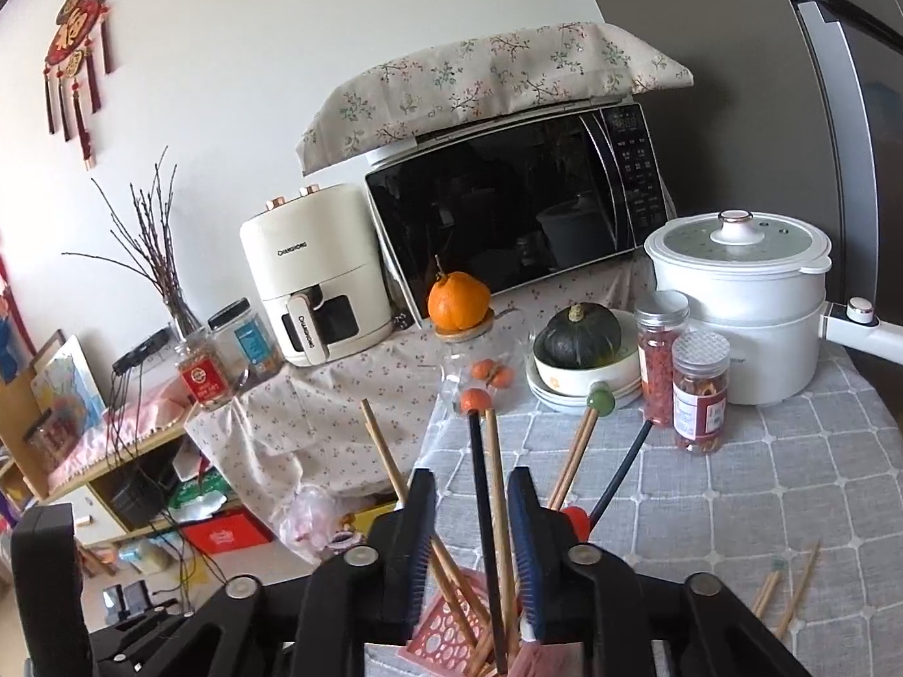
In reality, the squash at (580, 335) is 10.3 centimeters wide.
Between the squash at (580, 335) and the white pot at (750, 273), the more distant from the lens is the squash.
